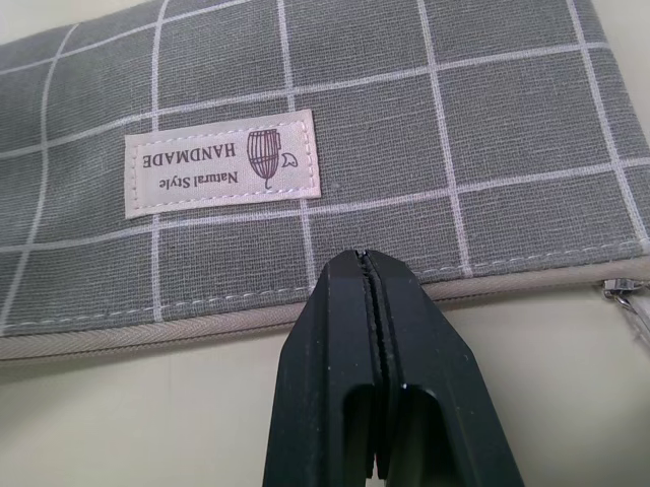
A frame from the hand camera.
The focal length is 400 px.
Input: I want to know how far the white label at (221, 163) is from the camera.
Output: 11.0 centimetres.
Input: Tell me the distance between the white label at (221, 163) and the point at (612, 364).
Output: 11.0 centimetres.
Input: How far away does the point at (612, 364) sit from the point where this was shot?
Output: 9.3 centimetres.
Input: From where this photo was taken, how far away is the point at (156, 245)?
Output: 10.6 centimetres.
